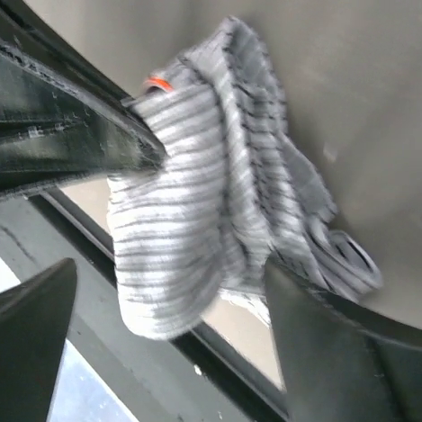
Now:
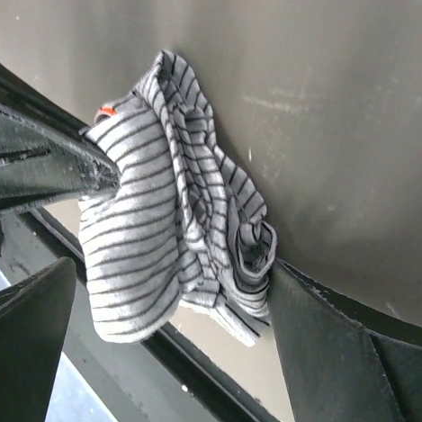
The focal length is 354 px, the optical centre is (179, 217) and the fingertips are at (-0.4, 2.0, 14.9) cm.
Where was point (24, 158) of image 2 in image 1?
[61, 130]
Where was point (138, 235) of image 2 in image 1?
[186, 229]
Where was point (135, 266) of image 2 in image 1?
[180, 263]
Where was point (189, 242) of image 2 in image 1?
[243, 237]
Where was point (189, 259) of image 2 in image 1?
[237, 253]
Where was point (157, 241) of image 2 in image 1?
[205, 236]
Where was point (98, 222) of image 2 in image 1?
[135, 208]
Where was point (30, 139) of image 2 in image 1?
[68, 107]
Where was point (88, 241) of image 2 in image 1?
[121, 227]
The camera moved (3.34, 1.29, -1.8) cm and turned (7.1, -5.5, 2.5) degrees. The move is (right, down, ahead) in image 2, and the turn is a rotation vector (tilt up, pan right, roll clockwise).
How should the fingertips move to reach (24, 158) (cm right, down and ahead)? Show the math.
Match in image 1: (61, 130)
Lens distortion: small
With the camera's turn undone = (61, 130) rotated by (-7.1, 5.5, -2.5) degrees = (97, 181)
Parallax in x = 97 − 24 = 73 px
Pixels from centre = 97 − 179 = -82 px
Depth = (focal length × move right − pixels from centre × move ahead) ÷ parallax = (354 × 3.34 − (-82) × (-1.8)) ÷ 73 = (1182.36 − 147.6) ÷ 73 = 1034.76 ÷ 73 = 14.2 cm
Right of the camera = (x − centre x) × depth ÷ focal length = (24 − 179) × 14.2 ÷ 354 = -6.2 cm
Down from the camera = (y − centre y) × depth ÷ focal length = (158 − 217) × 14.2 ÷ 354 = -2.4 cm
From the fingertips = (right, down, depth) − fingertips = (-6.2, -2.4, 14.2) − (-0.4, 2.0, 14.9) = (-5.8, -4.4, -0.7) cm
If I closed now, would that point be between the fingertips? no
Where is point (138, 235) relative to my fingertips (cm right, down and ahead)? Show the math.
Match in image 1: (186, 229)
Lens distortion: small
With the camera's turn undone = (186, 229) rotated by (-7.1, 5.5, -2.5) degrees = (222, 273)
Parallax in x = 222 − 138 = 84 px
Pixels from centre = 222 − 179 = 43 px
Depth = (focal length × move right − pixels from centre × move ahead) ÷ parallax = (354 × 3.34 − 43 × (-1.8)) ÷ 84 = (1182.36 − (-77.4)) ÷ 84 = 1259.76 ÷ 84 = 15.0 cm
Right of the camera = (x − centre x) × depth ÷ focal length = (138 − 179) × 15.0 ÷ 354 = -1.7 cm
Down from the camera = (y − centre y) × depth ÷ focal length = (235 − 217) × 15.0 ÷ 354 = 0.8 cm
From the fingertips = (right, down, depth) − fingertips = (-1.7, 0.8, 15.0) − (-0.4, 2.0, 14.9) = (-1.3, -1.2, 0.1) cm
If I closed now, would that point be between the fingertips? maybe
